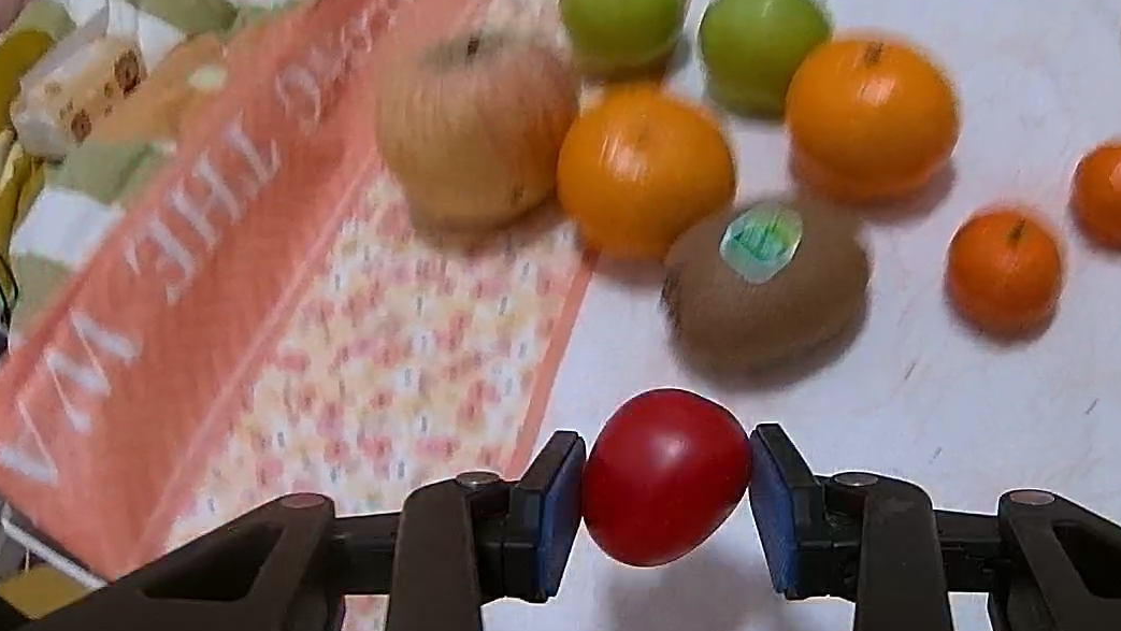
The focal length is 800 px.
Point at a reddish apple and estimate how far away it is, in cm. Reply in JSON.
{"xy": [477, 126], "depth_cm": 24.8}
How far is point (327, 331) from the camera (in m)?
0.267
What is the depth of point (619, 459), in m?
0.142
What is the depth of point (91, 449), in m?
0.198
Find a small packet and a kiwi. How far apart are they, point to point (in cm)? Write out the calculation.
Small packet: at (77, 91), depth ≈ 62.0 cm
Kiwi: at (767, 287), depth ≈ 21.8 cm
Gap in the image plane ≈ 63.8 cm
Depth gap = 62.0 - 21.8 = 40.2 cm
Straight-line distance = √(gap in the image plane² + depth gap²) = √(63.8² + 40.2²) = 75.4 cm
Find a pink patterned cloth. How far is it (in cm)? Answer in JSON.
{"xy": [255, 274], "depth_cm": 27.2}
